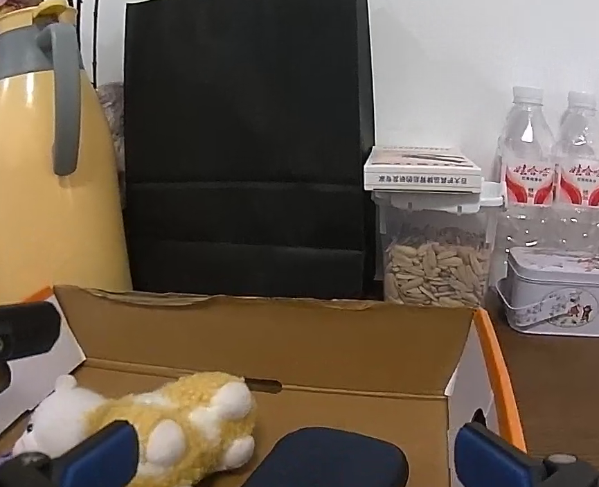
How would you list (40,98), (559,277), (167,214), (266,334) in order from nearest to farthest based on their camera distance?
(266,334), (40,98), (559,277), (167,214)

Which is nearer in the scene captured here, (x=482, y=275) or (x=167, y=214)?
(x=482, y=275)

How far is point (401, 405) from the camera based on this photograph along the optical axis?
329 mm

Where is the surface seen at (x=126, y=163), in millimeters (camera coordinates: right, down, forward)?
(-183, -89, 526)

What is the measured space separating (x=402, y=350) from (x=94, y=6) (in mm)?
521

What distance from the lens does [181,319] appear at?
0.36 m

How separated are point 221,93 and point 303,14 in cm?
11.1

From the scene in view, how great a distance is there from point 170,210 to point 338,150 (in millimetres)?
186

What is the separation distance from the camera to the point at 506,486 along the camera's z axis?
9.8 cm

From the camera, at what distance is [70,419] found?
0.756 feet

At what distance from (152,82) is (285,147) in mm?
160

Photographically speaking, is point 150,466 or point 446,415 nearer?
point 150,466

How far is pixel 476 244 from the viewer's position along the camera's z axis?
434 millimetres

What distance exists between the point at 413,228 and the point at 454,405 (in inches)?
7.28

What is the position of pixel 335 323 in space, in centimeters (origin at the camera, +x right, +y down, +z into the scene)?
(2.4, 5.2, 33.4)

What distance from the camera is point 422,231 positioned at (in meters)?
0.45

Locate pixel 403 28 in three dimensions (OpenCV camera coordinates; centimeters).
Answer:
(11.3, -23.8, 52.5)

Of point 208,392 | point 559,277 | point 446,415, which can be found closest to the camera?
point 208,392

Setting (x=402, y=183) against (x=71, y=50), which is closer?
(x=71, y=50)

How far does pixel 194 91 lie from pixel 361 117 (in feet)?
0.55

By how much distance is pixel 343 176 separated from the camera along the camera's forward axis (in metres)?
0.46

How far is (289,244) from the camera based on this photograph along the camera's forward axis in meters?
0.49

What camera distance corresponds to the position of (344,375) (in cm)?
34.4
